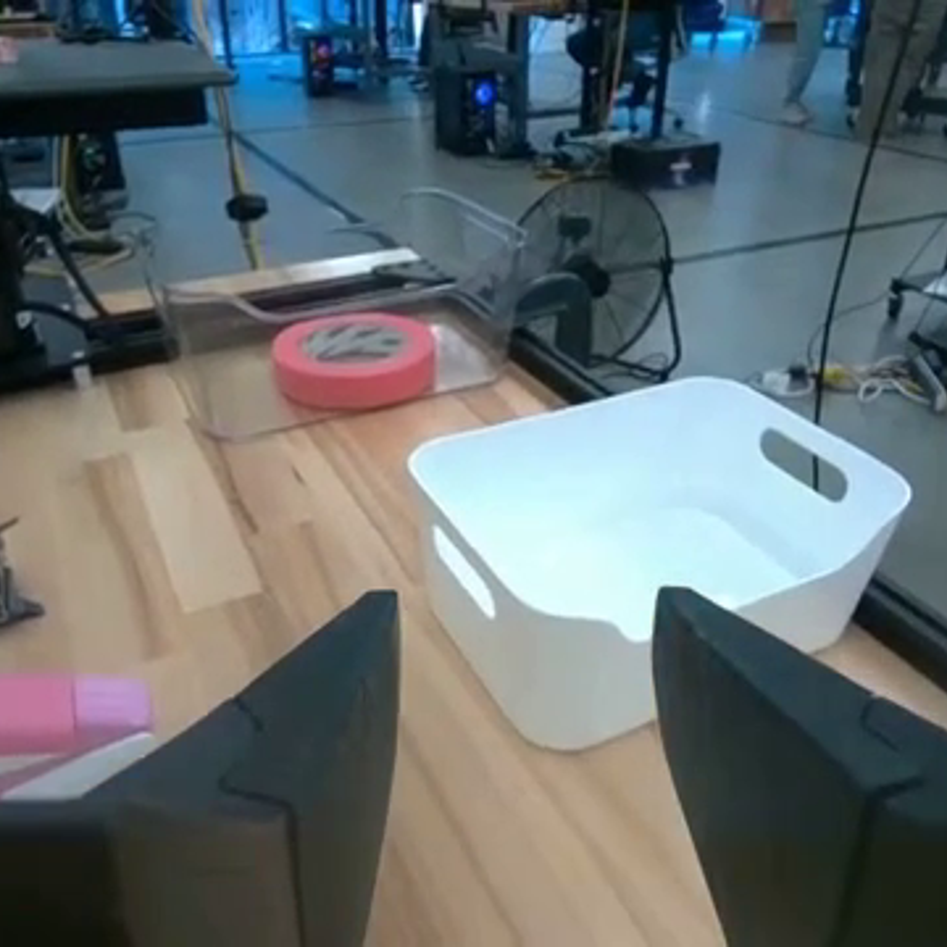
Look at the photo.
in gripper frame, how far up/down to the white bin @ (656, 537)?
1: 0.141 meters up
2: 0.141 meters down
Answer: 2
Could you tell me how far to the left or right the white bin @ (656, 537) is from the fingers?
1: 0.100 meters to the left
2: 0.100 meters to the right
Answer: 2
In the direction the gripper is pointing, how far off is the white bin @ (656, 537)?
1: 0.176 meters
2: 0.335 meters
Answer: 2
